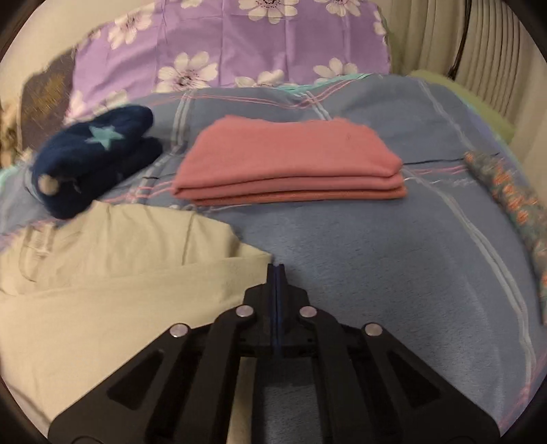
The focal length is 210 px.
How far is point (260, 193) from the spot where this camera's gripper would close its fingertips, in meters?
0.063

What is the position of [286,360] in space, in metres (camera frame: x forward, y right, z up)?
(0.085, 0.006, -0.071)

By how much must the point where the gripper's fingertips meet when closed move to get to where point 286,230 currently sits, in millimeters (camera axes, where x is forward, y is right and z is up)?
(15, 7, 27)

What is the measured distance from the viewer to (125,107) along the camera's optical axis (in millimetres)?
225

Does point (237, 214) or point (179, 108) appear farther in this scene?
point (179, 108)

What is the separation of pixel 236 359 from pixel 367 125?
1.420ft

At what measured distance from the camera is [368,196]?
0.530 ft

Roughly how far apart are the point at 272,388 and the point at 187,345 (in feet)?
0.161

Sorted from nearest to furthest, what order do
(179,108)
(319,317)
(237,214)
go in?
(319,317), (237,214), (179,108)

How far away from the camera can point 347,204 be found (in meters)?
0.159

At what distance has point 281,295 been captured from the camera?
0.296 feet

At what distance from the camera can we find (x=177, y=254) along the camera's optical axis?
0.119 metres

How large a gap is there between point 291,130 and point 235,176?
0.095m

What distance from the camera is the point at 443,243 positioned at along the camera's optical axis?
0.123 metres

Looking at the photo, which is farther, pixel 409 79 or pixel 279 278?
pixel 409 79

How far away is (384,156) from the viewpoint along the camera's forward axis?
0.166 m

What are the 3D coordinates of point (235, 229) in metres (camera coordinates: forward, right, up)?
(0.146, -0.027, -0.009)

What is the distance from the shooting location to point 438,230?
0.435ft

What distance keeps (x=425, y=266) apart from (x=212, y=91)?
53.1 centimetres

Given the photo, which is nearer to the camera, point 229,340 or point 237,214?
point 229,340

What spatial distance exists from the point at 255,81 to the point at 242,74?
0.200 feet

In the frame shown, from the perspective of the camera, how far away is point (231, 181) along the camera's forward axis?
0.495 ft

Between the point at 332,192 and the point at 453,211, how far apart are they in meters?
0.125

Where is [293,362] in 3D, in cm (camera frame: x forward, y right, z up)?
(8.4, 1.0, -7.2)

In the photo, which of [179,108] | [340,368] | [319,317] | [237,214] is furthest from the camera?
[179,108]

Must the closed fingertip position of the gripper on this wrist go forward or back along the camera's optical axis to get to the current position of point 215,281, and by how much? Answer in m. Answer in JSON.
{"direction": "back", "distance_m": 0.022}

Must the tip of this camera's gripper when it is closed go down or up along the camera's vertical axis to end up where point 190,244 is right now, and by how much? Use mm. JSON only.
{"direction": "up", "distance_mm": 19}
